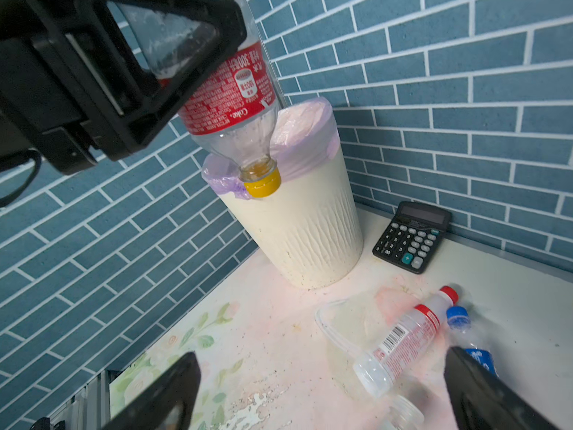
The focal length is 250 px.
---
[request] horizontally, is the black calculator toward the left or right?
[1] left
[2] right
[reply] 2
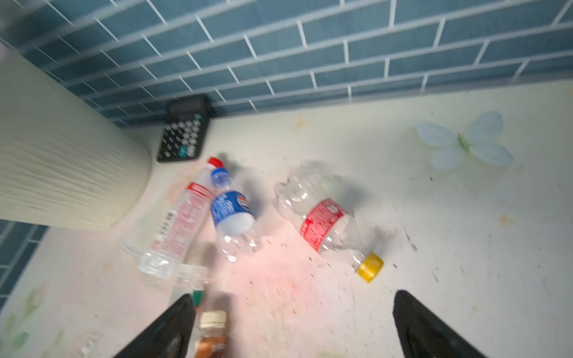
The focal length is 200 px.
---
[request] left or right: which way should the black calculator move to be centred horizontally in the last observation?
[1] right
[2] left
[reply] 1
